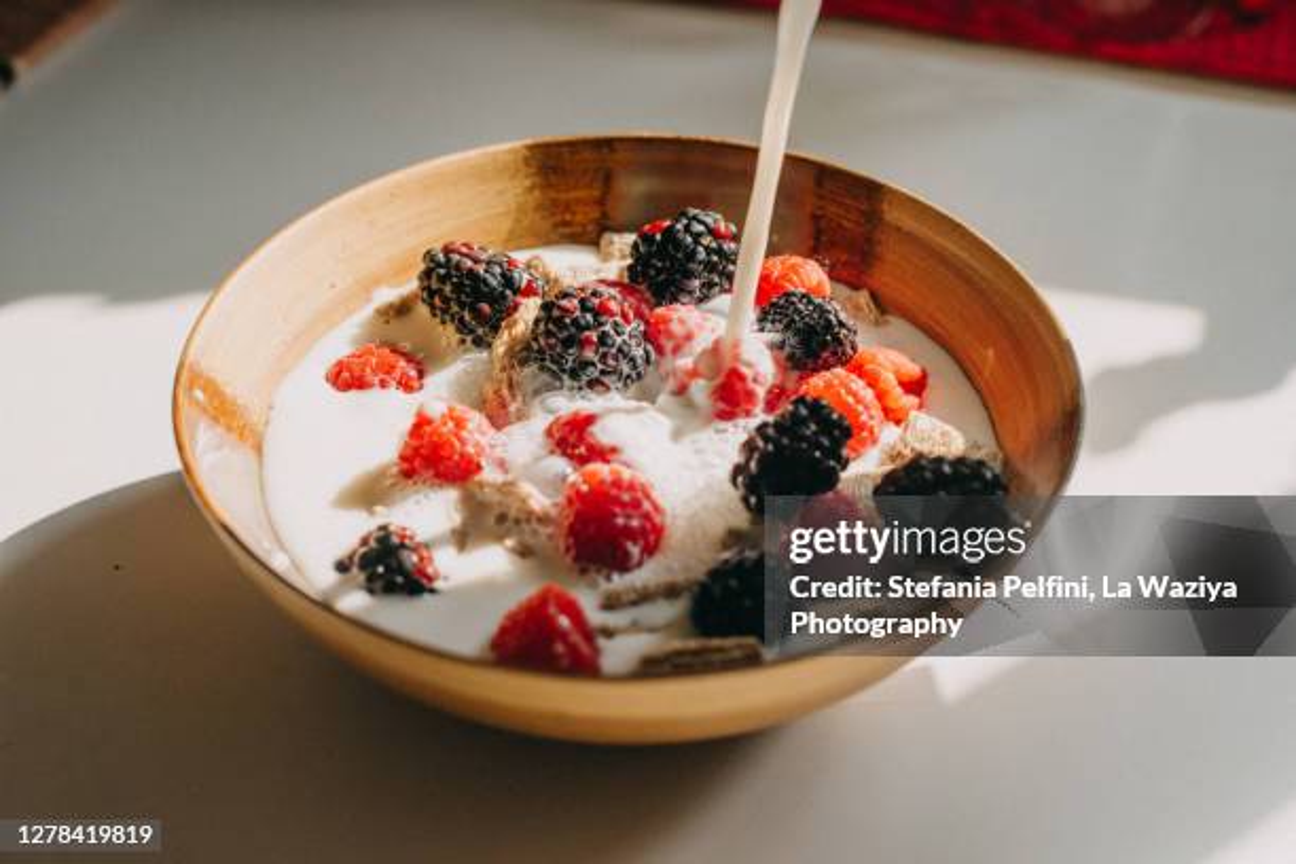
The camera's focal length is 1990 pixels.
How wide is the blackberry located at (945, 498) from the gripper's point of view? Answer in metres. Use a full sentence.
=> To grasp the blackberry located at (945, 498), the gripper must open about 0.018 metres.
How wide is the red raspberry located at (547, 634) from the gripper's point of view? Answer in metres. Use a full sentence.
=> To grasp the red raspberry located at (547, 634), the gripper must open about 0.017 metres.
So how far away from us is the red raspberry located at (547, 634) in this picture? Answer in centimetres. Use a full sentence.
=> The red raspberry located at (547, 634) has a depth from the camera of 33.3 centimetres.
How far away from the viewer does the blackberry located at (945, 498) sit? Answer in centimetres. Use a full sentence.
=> The distance between the lens and the blackberry located at (945, 498) is 35.1 centimetres.
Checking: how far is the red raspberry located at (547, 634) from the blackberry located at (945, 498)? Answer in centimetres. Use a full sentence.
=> The straight-line distance between the red raspberry located at (547, 634) and the blackberry located at (945, 498) is 7.5 centimetres.
